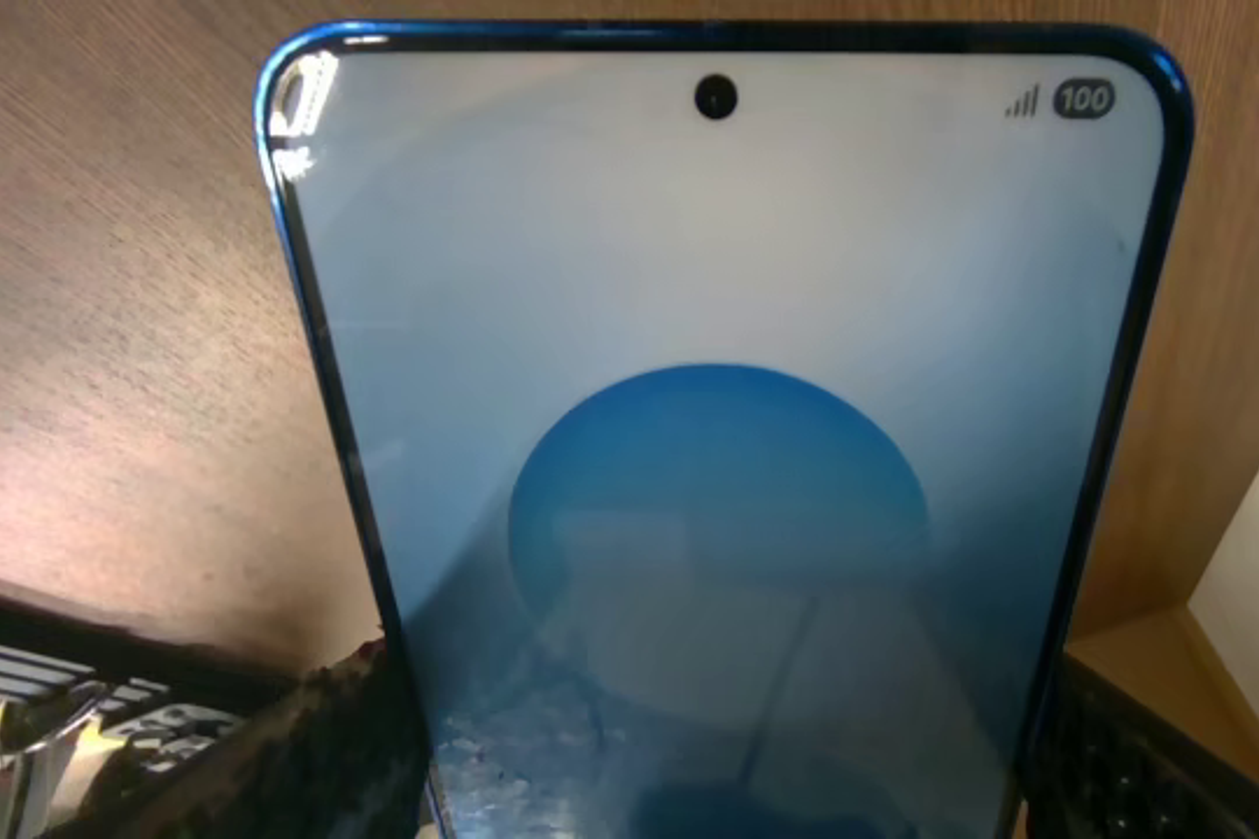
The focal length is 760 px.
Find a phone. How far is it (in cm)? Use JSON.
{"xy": [723, 266], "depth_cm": 6.8}
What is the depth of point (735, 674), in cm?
8.8
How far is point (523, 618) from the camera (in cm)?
8.5
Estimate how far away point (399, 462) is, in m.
0.077
